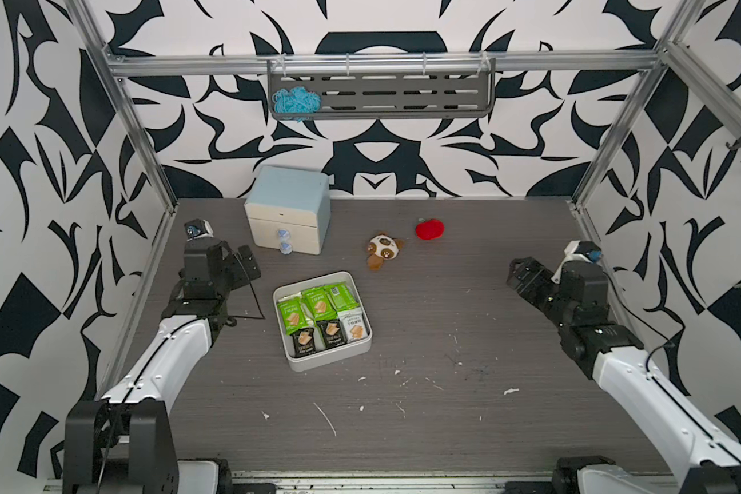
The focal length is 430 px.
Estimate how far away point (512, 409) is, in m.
0.870
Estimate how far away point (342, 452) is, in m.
0.816
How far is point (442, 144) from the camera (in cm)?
113.3
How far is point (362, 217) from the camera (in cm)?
118.3
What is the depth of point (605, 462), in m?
0.661
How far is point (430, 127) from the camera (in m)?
1.094
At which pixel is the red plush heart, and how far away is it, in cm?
(428, 230), 114.1 cm
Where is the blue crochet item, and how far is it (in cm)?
(301, 103), 92.0 cm
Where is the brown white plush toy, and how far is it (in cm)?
(382, 246), 108.0 cm
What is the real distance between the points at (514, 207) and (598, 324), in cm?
64.9
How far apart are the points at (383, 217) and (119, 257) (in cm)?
66.1
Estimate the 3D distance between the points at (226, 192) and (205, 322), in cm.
69.8
